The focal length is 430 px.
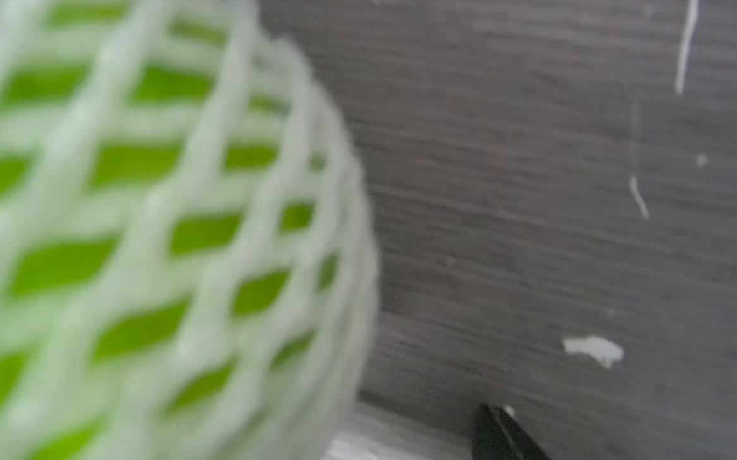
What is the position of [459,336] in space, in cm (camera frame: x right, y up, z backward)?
(1.9, -2.1, -9.6)

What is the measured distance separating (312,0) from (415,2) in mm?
21

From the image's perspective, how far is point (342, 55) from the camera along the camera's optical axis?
83 mm

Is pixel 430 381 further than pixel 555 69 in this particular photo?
Yes

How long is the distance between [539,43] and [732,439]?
7.9cm

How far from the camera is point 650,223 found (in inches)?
3.21

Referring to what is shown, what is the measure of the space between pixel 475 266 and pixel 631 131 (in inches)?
1.44

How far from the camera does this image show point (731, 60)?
71 mm

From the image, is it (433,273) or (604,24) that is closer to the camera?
(604,24)

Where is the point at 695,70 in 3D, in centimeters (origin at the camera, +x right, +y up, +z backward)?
(5.4, 2.5, -7.3)

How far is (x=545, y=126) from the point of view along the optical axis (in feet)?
0.263

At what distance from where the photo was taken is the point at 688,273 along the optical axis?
0.083m

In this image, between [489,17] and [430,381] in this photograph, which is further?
[430,381]

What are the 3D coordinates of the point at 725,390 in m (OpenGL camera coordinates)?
(0.067, -0.027, -0.088)

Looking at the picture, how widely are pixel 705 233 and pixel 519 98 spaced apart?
0.039 metres

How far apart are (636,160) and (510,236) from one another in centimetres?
2.5

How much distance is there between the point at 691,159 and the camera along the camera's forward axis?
7.7cm

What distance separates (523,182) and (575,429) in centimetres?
5.1

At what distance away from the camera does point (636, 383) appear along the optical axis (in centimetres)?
9.1

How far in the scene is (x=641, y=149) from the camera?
0.078 m

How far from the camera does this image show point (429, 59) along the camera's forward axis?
0.080m
